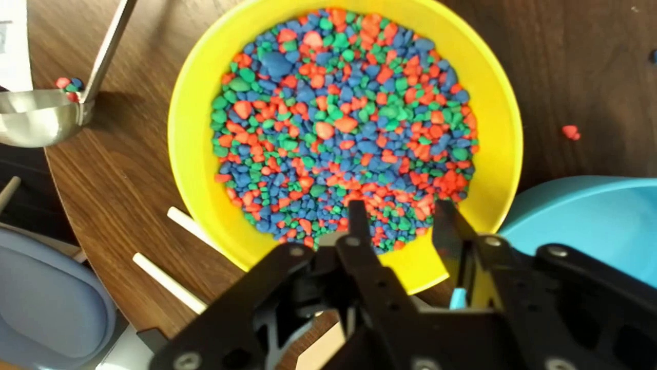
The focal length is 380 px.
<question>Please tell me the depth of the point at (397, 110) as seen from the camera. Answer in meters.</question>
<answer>Estimated at 0.192 meters.</answer>
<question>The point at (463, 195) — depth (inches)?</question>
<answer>About 8.4 inches from the camera.</answer>
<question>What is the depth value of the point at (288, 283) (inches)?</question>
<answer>Roughly 4.1 inches.</answer>
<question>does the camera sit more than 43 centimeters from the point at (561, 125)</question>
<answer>Nope</answer>
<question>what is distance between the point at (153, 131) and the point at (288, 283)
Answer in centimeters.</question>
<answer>I get 20.8 centimeters.</answer>
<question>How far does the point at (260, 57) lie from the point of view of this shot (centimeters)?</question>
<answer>It's 18.9 centimeters away.</answer>
